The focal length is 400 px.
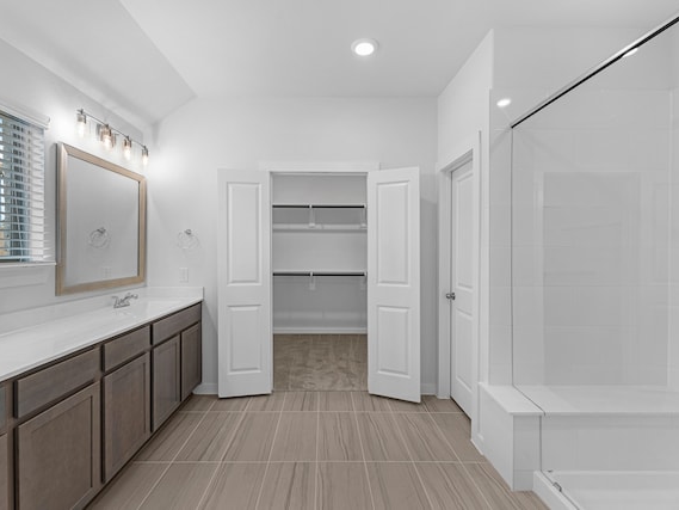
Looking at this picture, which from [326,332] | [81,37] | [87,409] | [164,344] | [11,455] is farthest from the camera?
[326,332]

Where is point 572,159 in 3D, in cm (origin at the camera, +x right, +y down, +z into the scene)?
(117, -48, 208)

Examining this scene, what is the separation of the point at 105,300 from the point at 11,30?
1.77 metres

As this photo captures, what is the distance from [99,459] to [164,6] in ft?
8.18

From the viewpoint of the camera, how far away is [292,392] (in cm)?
362

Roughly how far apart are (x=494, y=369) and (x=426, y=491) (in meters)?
0.83

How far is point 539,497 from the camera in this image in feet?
7.08

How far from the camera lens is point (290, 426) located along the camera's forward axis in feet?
9.60

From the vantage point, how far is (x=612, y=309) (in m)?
1.87

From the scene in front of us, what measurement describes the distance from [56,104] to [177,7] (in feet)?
3.13

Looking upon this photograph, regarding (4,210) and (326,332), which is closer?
(4,210)

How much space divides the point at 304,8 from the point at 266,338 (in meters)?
2.50

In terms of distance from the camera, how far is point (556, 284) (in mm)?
2229

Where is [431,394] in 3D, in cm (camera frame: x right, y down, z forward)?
(81, 125, 365)

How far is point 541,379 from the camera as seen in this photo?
2371 mm

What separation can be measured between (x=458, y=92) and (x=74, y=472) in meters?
3.34

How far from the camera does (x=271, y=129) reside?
3.62 m

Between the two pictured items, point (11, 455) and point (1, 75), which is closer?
point (11, 455)

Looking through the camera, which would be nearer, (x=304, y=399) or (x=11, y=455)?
(x=11, y=455)

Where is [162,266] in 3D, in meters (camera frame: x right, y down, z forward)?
(-1.59, 0.11, 3.57)

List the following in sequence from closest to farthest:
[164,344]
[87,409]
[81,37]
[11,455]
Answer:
1. [11,455]
2. [87,409]
3. [81,37]
4. [164,344]

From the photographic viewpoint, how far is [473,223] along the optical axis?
2878 millimetres

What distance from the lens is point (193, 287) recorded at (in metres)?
3.57
